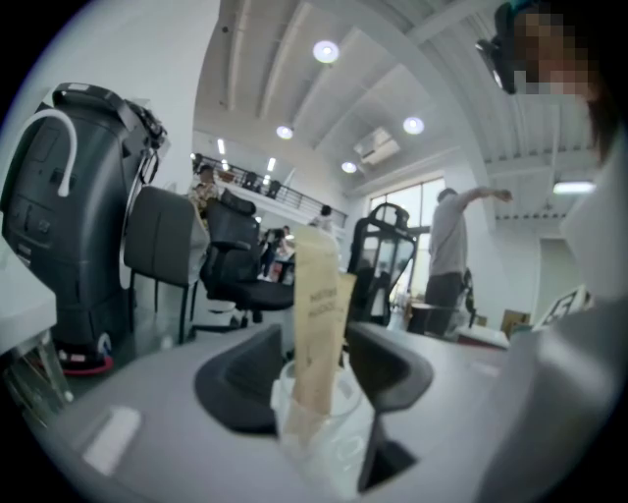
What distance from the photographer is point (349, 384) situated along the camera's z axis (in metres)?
0.215

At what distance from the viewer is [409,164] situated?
387.9 centimetres

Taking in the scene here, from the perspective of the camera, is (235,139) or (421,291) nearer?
(421,291)

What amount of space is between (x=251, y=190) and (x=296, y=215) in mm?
1954

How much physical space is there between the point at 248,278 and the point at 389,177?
220.22 inches

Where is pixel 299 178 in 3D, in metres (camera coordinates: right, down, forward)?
(-0.583, -2.811, 5.342)

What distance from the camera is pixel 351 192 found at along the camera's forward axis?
5.934 metres

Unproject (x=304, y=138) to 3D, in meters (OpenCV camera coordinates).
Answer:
(-0.401, -4.447, 4.972)

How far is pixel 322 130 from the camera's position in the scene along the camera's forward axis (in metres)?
4.621

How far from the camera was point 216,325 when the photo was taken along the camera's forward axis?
2.543 feet

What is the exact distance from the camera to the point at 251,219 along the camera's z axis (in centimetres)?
120.0

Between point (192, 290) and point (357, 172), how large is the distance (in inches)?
263.13

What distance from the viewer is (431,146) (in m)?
3.264

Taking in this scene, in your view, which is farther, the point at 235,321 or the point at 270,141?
the point at 270,141

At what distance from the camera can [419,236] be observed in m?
4.117

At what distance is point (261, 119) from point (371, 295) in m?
6.754

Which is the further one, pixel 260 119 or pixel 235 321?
pixel 260 119
